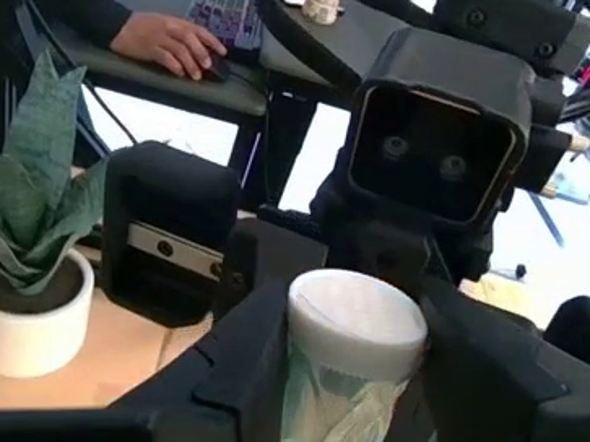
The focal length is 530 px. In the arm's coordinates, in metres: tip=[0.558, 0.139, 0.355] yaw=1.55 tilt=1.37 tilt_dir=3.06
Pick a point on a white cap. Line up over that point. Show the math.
White cap: at (355, 319)
Spot straight below the gripper: (357, 298)
Error right in the image ≈ -0.005 m
Error up in the image ≈ -0.014 m
Image right, in the arm's axes = (cos(yaw), sin(yaw)) = (cos(1.55), sin(1.55)) = (0.021, 1.000)
Image up, in the arm's axes = (-sin(yaw), cos(yaw)) = (-1.000, 0.021)
Move = error right × image right + error up × image up = -0.005 × (0.021, 1.000) + (-0.014) × (-1.000, 0.021) = (0.014, -0.005) m
Goal = tip + move = (0.558, 0.139) + (0.014, -0.005) = (0.572, 0.134) m
Length of the move = √(0.014² + (-0.005)²) = 0.015 m
Lined up to begin with (within 0.02 m)? 0.015 < 0.02, so yes
